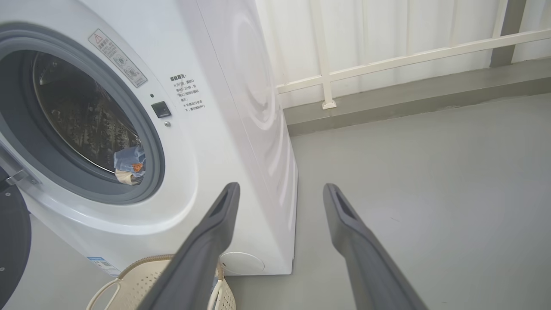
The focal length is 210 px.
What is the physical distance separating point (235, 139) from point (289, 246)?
1.085 ft

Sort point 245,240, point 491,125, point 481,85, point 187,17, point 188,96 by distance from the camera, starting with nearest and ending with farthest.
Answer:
1. point 187,17
2. point 188,96
3. point 245,240
4. point 491,125
5. point 481,85

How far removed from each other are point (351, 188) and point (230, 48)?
57.8 cm

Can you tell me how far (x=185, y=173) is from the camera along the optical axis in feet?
1.235

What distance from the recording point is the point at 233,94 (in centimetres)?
32.7

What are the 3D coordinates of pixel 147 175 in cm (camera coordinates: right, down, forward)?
(-23.6, 0.6, 39.1)

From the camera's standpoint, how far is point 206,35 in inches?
10.52

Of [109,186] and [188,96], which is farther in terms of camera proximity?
[109,186]

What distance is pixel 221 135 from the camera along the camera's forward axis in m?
0.303

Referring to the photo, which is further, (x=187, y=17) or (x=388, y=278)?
(x=187, y=17)

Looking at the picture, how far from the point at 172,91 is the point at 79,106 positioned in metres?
0.544

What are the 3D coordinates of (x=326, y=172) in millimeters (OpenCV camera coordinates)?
(210, -1, 835)

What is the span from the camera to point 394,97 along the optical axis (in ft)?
3.433

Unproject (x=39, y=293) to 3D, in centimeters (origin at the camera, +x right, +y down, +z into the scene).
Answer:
(-84.0, 43.5, 70.7)

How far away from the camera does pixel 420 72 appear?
43.79 inches

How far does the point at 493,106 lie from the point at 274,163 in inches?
42.88

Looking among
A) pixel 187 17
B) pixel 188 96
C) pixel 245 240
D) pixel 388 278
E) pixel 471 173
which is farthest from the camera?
pixel 471 173

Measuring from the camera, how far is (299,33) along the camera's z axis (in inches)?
39.96

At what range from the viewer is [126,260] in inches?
22.58

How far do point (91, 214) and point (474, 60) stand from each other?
1.737 meters

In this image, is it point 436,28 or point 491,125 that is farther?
point 436,28

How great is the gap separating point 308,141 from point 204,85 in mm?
848

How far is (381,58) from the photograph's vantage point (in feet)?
3.430
